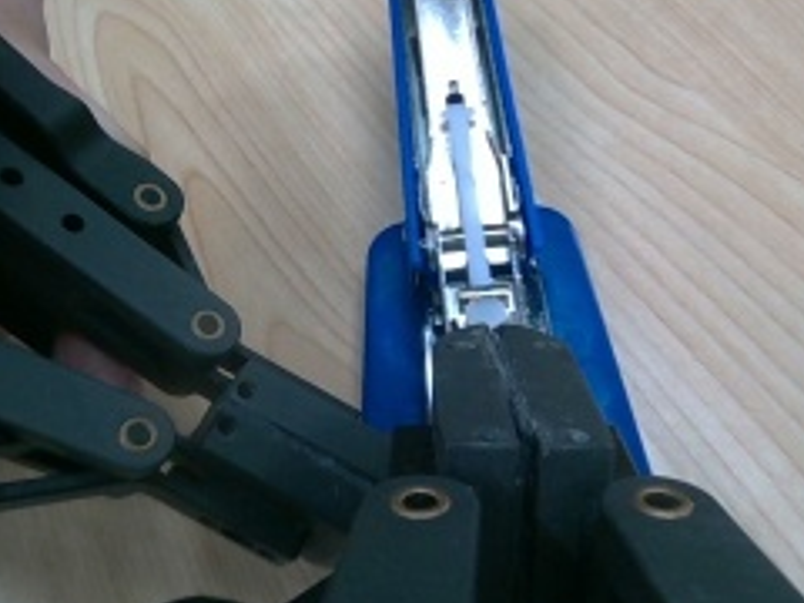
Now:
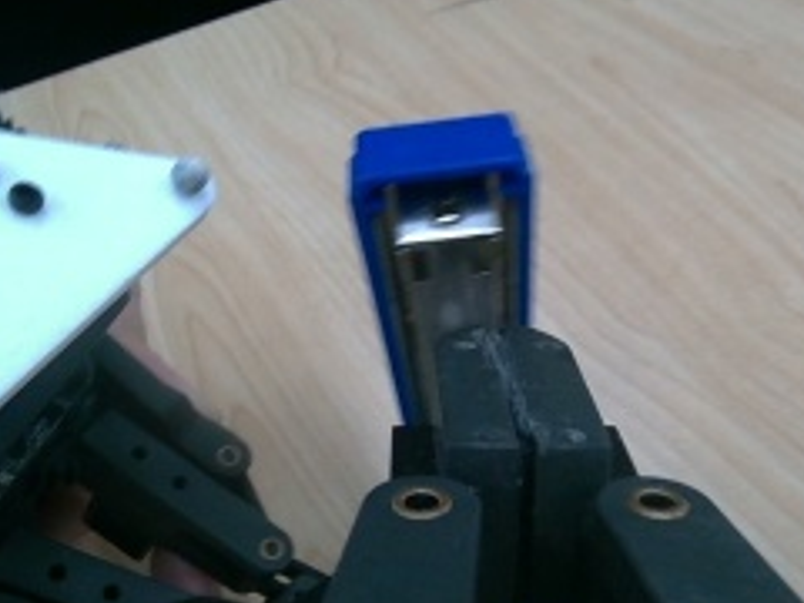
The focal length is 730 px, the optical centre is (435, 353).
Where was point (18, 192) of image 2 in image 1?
out of view
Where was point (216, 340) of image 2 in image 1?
[165, 101]
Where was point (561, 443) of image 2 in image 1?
on the gripper
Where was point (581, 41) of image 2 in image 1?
out of view
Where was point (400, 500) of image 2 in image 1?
on the gripper
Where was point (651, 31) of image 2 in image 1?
out of view
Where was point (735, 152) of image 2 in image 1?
out of view
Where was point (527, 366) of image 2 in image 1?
on the gripper
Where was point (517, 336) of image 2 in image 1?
on the gripper
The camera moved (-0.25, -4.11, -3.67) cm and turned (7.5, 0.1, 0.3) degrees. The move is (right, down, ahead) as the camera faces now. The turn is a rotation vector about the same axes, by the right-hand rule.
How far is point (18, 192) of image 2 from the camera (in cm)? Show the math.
Same point in image 1: out of view, so can't triangulate
Depth by eye ≈ 9.6 cm
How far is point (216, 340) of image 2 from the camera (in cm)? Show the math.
Same point in image 1: (165, 101)
Lens distortion: small
Without the rotation = (165, 101) rotated by (-7.5, -0.1, -0.3) degrees = (172, 205)
Disparity in y = 205 − 340 = -135 px
Pixels from centre = 205 − 353 = -148 px
Depth = (focal length × move down − pixels from centre × move ahead) ÷ disparity = (730 × (-4.11) − (-148) × (-3.67)) ÷ (-135) = (-3000.3 − 543.16) ÷ (-135) = -3543.46 ÷ (-135) = 26.2 cm
